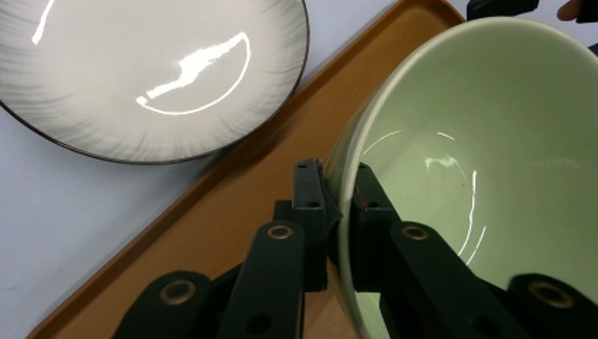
The spot at (257, 175) is at a depth of 24.3cm.
The distance between the camera and the spot at (288, 318) comes out to 4.9cm.
The spot at (291, 263) sits 6.2cm from the camera.
The z-distance from the camera to the spot at (373, 144) is 18.3cm.
